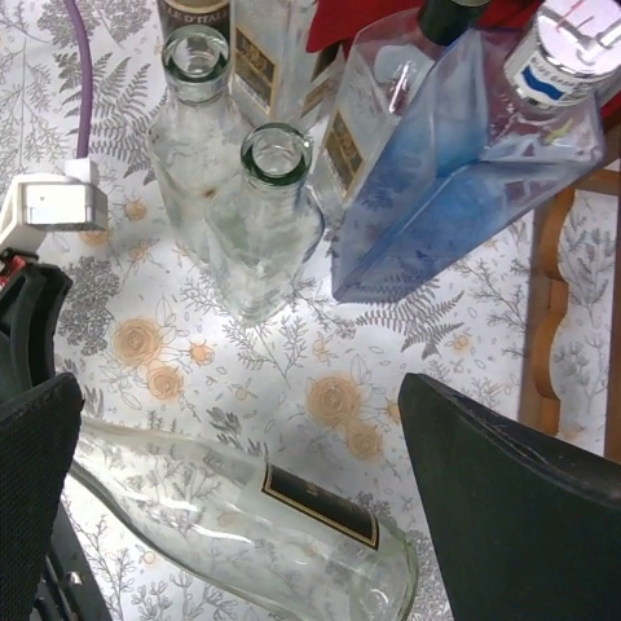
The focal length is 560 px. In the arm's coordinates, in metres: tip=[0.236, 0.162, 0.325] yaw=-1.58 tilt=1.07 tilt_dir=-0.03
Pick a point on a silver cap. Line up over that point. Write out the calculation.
Silver cap: at (573, 48)
Spot straight below the gripper: (236, 414)
Gap right in the picture ≈ 0.111 m
Gap up in the picture ≈ 0.112 m
Picture right, in the arm's axes = (cos(yaw), sin(yaw)) = (cos(-1.58), sin(-1.58)) = (-0.009, -1.000)
Picture up, in the arm's axes = (-sin(yaw), cos(yaw)) = (1.000, -0.009)
Move = gap right × picture right + gap up × picture up = 0.111 × (-0.009, -1.000) + 0.112 × (1.000, -0.009) = (0.111, -0.112) m
Goal = tip + move = (0.236, 0.162) + (0.111, -0.112) = (0.347, 0.050) m
Distance to move = √(0.111² + (-0.112)²) = 0.158 m
Lined up before moving (within 0.02 m)? 0.158 ≥ 0.02, so no
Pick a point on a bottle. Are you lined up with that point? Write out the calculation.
Bottle: at (497, 141)
Spot straight below the gripper: (236, 414)
Gap right in the picture ≈ 0.099 m
Gap up in the picture ≈ 0.097 m
Picture right, in the arm's axes = (cos(yaw), sin(yaw)) = (cos(-1.58), sin(-1.58)) = (-0.009, -1.000)
Picture up, in the arm's axes = (-sin(yaw), cos(yaw)) = (1.000, -0.009)
Move = gap right × picture right + gap up × picture up = 0.099 × (-0.009, -1.000) + 0.097 × (1.000, -0.009) = (0.096, -0.100) m
Goal = tip + move = (0.236, 0.162) + (0.096, -0.100) = (0.332, 0.062) m
Distance to move = √(0.096² + (-0.100)²) = 0.139 m
Lined up (within 0.02 m)? 0.139 ≥ 0.02, so no
